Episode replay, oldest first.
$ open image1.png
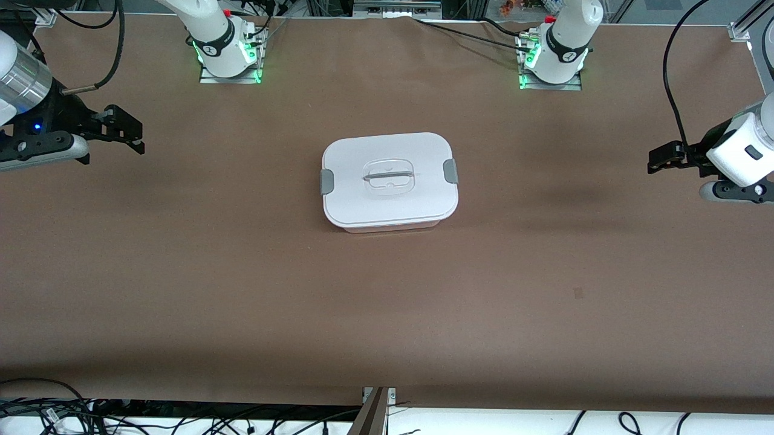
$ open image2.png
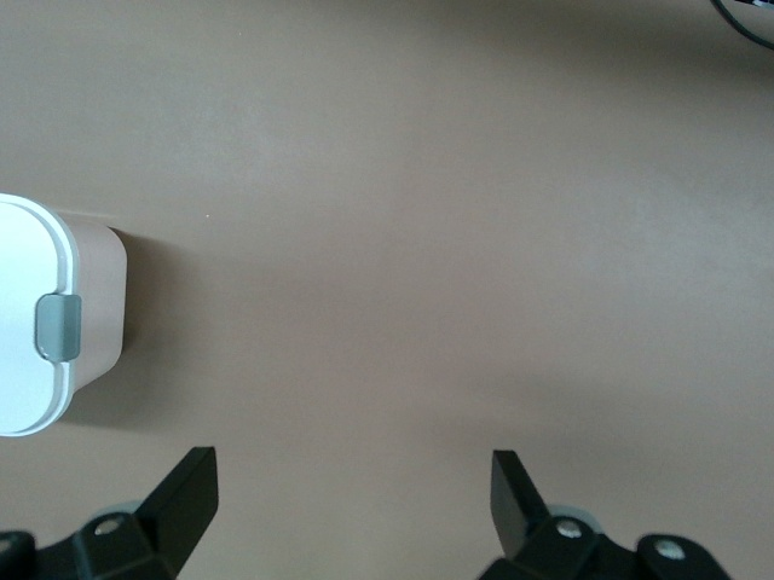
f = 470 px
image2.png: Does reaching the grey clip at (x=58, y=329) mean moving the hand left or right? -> left
